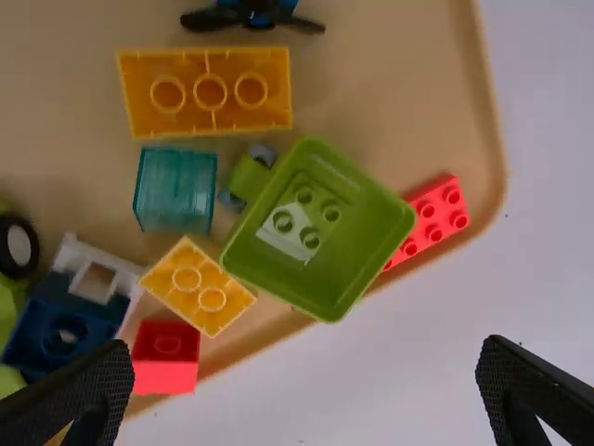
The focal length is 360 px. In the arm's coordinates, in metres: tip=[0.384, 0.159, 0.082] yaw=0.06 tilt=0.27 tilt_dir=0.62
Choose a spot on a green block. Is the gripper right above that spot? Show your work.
Green block: pixel (322, 228)
Spot straight below the gripper: (269, 256)
Offset right in the image ≈ 0.023 m
Offset up in the image ≈ 0.012 m
Image right, in the arm's axes = (cos(yaw), sin(yaw)) = (cos(0.06), sin(0.06)) = (0.998, 0.060)
Image up, in the arm's axes = (-sin(yaw), cos(yaw)) = (-0.060, 0.998)
Move = offset right × image right + offset up × image up = 0.023 × (0.998, 0.060) + 0.012 × (-0.060, 0.998) = (0.022, 0.013) m
Goal = tip + move = (0.384, 0.159) + (0.022, 0.013) = (0.406, 0.172) m
Distance to move = √(0.022² + 0.013²) = 0.026 m
Lined up (within 0.02 m)? 0.026 ≥ 0.02, so no
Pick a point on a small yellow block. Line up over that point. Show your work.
Small yellow block: pixel (187, 279)
Spot straight below the gripper: (269, 256)
Offset right in the image ≈ -0.039 m
Offset up in the image ≈ -0.014 m
Image right, in the arm's axes = (cos(yaw), sin(yaw)) = (cos(0.06), sin(0.06)) = (0.998, 0.060)
Image up, in the arm's axes = (-sin(yaw), cos(yaw)) = (-0.060, 0.998)
Move = offset right × image right + offset up × image up = -0.039 × (0.998, 0.060) + (-0.014) × (-0.060, 0.998) = (-0.038, -0.016) m
Goal = tip + move = (0.384, 0.159) + (-0.038, -0.016) = (0.346, 0.143) m
Distance to move = √((-0.038)² + (-0.016)²) = 0.041 m
Lined up before moving (within 0.02 m)? 0.041 ≥ 0.02, so no
